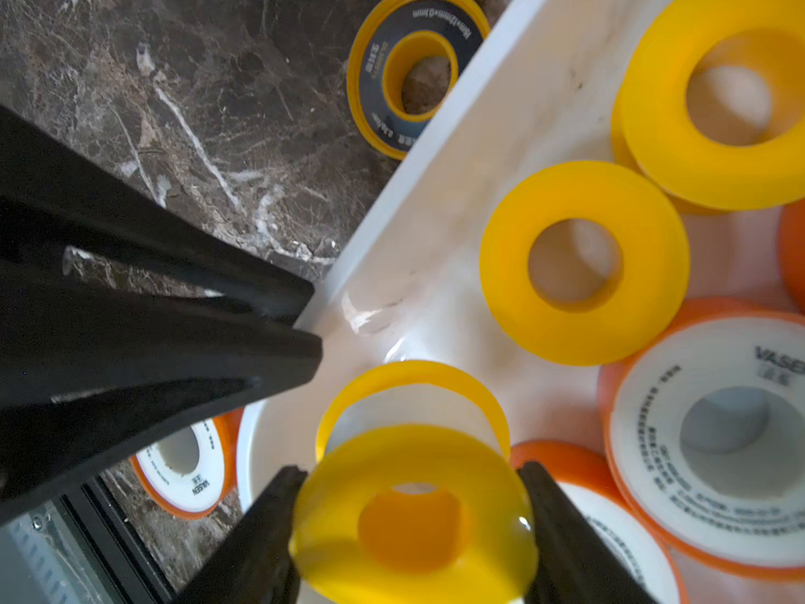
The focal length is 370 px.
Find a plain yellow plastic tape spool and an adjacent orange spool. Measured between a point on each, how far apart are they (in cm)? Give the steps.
Plain yellow plastic tape spool: pixel (585, 333), depth ~ 11.1 cm
Adjacent orange spool: pixel (728, 504), depth ~ 10.5 cm
Offset across the image ~ 5.9 cm
Depth offset = 11.1 - 10.5 = 0.6 cm
Distance = sqrt(offset across the image**2 + depth offset**2) = sqrt(5.9**2 + 0.6**2) = 5.9 cm
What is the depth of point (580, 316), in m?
0.111
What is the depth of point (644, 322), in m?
0.105
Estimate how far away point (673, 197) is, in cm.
10.4
